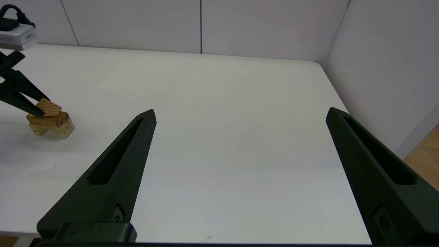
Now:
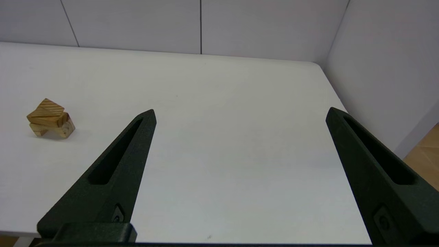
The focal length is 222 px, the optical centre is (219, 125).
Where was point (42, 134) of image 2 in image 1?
[41, 134]
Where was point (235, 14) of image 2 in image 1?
[235, 13]
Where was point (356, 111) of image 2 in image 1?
[357, 110]
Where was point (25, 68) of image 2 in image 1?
[25, 67]
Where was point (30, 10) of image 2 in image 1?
[29, 9]
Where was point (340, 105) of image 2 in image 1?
[341, 105]
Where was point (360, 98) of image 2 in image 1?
[361, 97]
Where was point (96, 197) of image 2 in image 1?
on the gripper
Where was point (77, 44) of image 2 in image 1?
[77, 44]
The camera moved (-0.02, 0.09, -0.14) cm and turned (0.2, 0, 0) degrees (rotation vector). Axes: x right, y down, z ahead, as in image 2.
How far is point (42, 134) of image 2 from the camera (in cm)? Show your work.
Match in image 1: (41, 134)
Lens distortion: small
Without the rotation = (41, 134) rotated by (-0.2, 0, 0) degrees = (41, 135)
Disparity in x = 41 − 42 = -1 px, too small to triangulate
Estimated depth ≈ 41.4 cm
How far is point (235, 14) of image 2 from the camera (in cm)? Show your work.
Match in image 1: (235, 13)
Lens distortion: small
Without the rotation = (235, 13) rotated by (-0.2, 0, 0) degrees = (235, 14)
Disparity in x = 235 − 235 = 0 px, too small to triangulate
Estimated depth ≈ 64.0 cm
